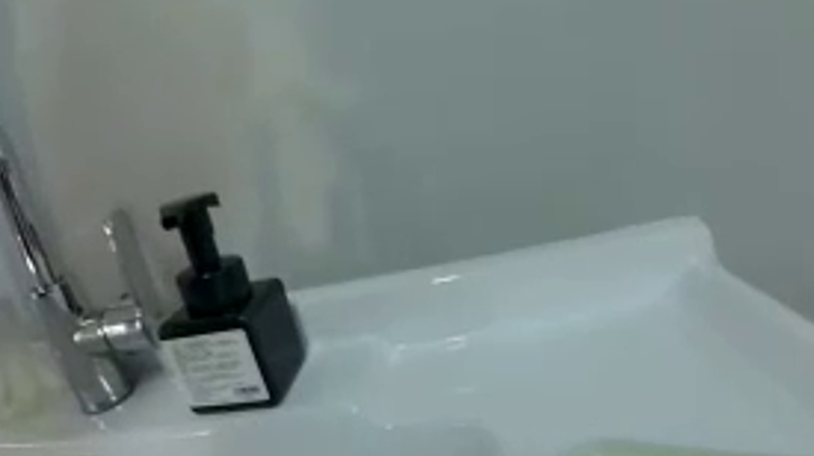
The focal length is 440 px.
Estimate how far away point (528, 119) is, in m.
0.439
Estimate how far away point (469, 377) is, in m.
0.293
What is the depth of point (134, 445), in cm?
26.6
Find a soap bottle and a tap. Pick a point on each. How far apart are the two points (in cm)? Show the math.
Soap bottle: at (232, 342), depth ~ 25.4 cm
Tap: at (102, 347), depth ~ 28.1 cm
Difference across the image ~ 12.7 cm
Depth difference = 28.1 - 25.4 = 2.7 cm
Distance = sqrt(difference across the image**2 + depth difference**2) = sqrt(12.7**2 + 2.7**2) = 13.0 cm
